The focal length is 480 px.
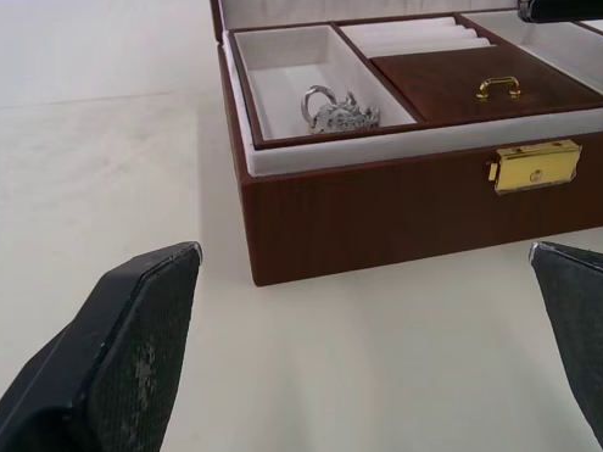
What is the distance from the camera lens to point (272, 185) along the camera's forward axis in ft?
0.554

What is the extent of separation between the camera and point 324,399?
15.5 centimetres

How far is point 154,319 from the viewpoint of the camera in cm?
7.6

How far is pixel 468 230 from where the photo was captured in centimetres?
19.9

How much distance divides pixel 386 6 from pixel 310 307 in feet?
0.774

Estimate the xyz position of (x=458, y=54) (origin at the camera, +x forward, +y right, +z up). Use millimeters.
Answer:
(240, 81, 89)

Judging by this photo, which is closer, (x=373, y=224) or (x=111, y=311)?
(x=111, y=311)

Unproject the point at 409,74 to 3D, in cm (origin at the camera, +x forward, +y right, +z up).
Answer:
(21.9, 5.1, 7.0)

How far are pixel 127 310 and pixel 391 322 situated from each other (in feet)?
0.417

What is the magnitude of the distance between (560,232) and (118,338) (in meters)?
0.205

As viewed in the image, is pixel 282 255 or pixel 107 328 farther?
pixel 282 255

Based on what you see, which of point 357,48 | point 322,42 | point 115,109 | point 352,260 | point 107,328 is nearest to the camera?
point 107,328

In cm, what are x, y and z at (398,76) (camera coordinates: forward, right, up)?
(21.8, 4.5, 6.9)

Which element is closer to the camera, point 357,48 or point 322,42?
point 357,48

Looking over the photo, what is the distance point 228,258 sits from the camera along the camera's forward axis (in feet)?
0.698

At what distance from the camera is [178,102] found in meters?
0.354

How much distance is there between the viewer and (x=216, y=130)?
31.4cm

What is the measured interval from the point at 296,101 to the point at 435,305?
148mm

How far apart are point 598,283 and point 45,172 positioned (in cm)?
28.9

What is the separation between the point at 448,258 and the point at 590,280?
0.127 m

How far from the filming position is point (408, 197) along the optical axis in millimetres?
183

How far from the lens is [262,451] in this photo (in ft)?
0.467

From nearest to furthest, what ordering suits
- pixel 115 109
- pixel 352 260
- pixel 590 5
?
pixel 590 5 < pixel 352 260 < pixel 115 109
